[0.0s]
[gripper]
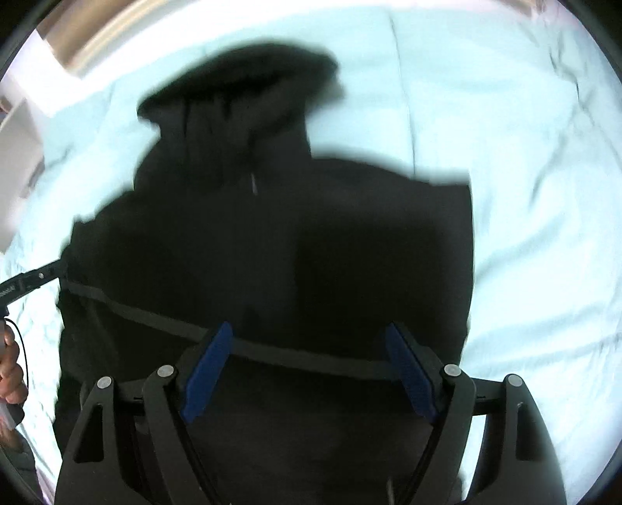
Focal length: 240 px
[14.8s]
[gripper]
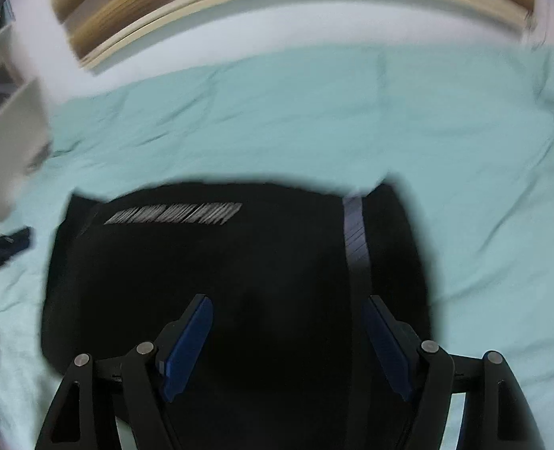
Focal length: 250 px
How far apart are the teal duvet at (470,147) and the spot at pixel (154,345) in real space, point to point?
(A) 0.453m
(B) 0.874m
A
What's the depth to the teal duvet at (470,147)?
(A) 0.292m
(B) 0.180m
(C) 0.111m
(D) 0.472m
A
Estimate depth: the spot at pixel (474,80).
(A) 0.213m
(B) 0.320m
B
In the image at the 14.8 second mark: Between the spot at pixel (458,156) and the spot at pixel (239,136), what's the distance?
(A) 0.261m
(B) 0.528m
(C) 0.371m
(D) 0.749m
C
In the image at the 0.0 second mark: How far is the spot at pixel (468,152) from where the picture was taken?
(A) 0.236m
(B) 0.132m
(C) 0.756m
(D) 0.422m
A
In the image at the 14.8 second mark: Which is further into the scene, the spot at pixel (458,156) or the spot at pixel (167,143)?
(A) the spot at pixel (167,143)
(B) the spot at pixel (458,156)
A
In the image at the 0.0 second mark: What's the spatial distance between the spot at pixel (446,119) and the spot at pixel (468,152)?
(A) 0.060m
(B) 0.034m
A
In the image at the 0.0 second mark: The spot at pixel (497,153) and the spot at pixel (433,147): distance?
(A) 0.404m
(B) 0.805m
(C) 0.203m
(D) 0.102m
D
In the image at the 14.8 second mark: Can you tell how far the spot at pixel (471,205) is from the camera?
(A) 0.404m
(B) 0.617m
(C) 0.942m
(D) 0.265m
D
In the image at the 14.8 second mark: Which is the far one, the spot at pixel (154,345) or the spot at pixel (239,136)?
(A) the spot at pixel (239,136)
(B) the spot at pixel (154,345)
A
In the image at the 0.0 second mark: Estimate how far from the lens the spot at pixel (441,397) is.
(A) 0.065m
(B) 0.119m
A
